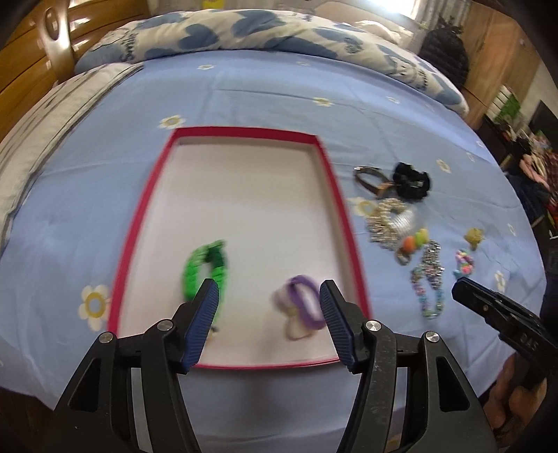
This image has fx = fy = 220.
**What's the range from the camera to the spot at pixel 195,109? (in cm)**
33.5 cm

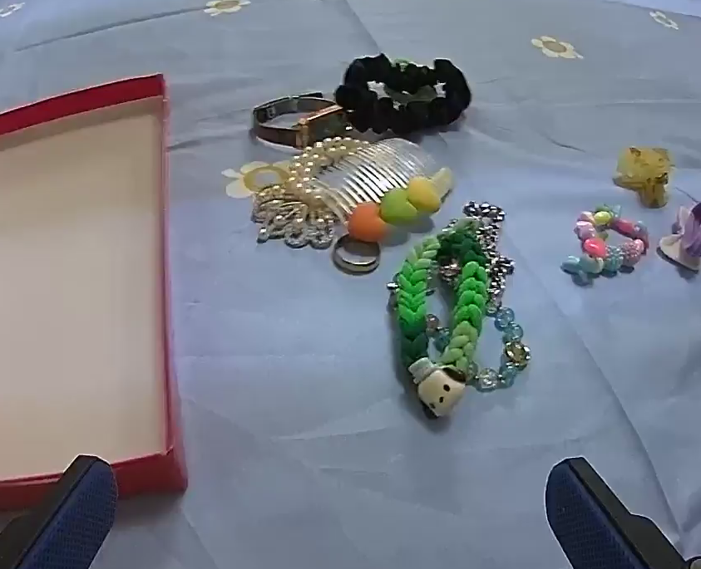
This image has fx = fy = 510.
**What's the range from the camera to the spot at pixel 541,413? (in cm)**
19.0 cm

